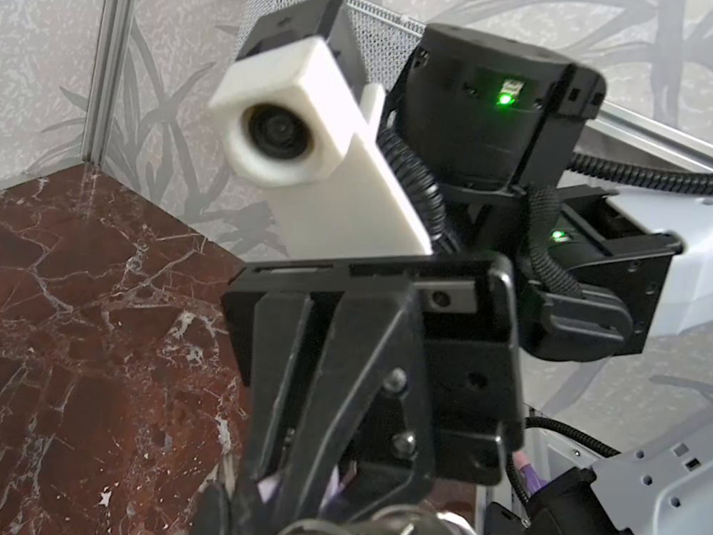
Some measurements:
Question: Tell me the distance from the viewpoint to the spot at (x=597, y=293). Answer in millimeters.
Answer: 252 millimeters

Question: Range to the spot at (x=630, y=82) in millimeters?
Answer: 616 millimeters

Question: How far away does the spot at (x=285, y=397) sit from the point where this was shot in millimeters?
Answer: 140 millimeters

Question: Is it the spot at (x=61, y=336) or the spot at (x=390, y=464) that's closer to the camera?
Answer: The spot at (x=390, y=464)

